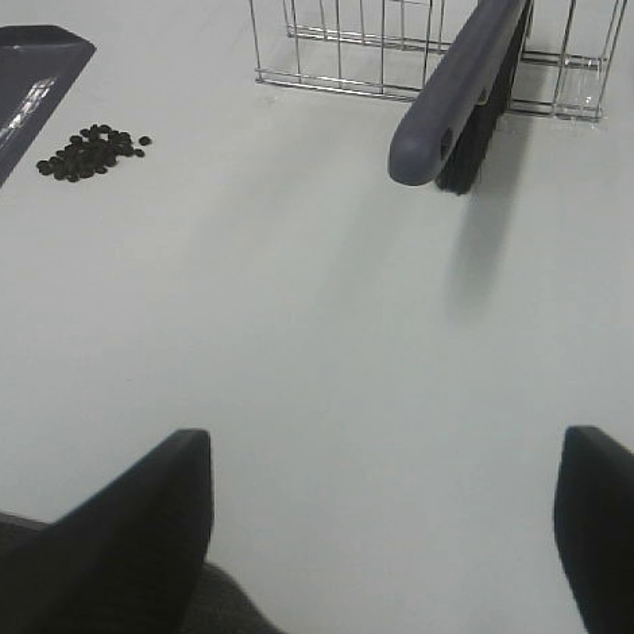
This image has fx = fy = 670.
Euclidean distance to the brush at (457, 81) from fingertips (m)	0.28
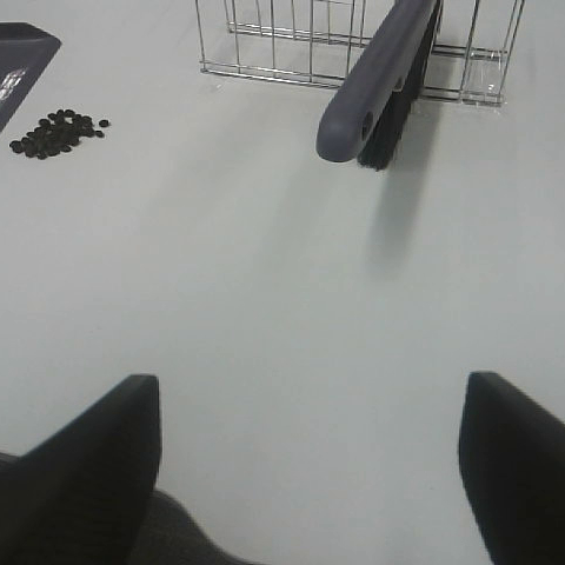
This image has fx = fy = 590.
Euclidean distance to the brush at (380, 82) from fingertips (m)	0.28
